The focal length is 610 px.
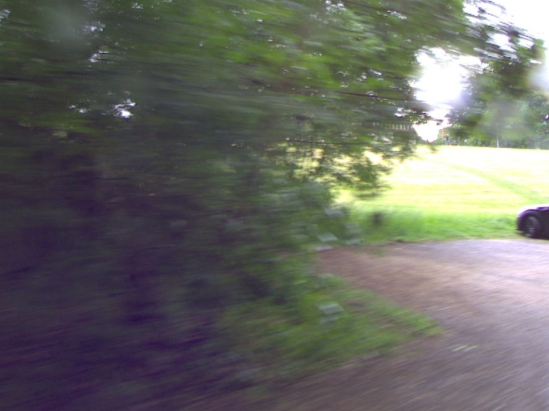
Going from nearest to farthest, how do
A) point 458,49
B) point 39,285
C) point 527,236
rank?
1. point 458,49
2. point 39,285
3. point 527,236

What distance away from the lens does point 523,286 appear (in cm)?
971

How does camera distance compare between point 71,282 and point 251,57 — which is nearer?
point 251,57

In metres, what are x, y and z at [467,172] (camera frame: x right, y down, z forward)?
(12.39, -2.09, 41.03)

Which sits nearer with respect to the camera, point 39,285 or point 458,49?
point 458,49

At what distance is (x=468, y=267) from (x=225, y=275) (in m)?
5.03

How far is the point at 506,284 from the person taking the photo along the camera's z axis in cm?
969

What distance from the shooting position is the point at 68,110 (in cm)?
835

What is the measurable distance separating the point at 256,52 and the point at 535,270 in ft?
24.1

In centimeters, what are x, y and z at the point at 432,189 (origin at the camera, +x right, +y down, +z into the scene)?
(790, -81, 3188)

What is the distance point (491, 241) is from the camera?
15.6m

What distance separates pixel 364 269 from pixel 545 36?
5.38 meters

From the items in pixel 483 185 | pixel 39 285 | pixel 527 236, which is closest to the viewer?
pixel 39 285

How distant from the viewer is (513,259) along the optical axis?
12568 mm

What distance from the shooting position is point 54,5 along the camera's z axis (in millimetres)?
2695

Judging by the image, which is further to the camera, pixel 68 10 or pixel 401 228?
pixel 401 228

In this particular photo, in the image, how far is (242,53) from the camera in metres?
6.82

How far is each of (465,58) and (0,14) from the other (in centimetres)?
477

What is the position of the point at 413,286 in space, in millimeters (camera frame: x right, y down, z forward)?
(2039, 1150, 9383)

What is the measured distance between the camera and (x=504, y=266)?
453 inches

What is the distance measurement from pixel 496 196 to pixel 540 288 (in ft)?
69.1

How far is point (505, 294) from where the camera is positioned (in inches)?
357

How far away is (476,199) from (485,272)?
17.5 meters
